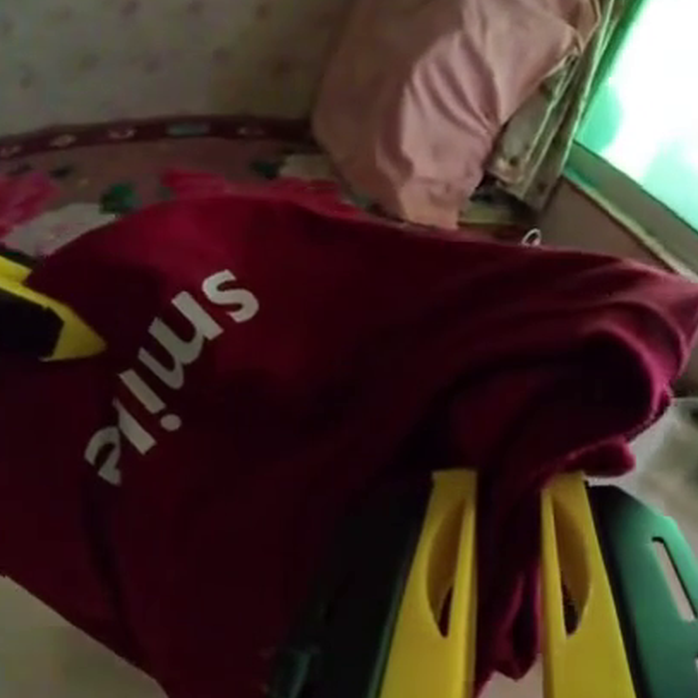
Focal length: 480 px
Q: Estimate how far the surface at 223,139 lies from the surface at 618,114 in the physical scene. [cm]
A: Around 128.4 cm
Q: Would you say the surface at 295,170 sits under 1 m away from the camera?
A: No
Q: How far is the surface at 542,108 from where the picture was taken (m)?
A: Around 1.212 m
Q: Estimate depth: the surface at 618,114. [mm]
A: Around 1270 mm
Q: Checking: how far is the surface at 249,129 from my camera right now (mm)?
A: Around 1785 mm
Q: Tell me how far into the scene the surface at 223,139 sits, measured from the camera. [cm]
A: Around 168.8 cm
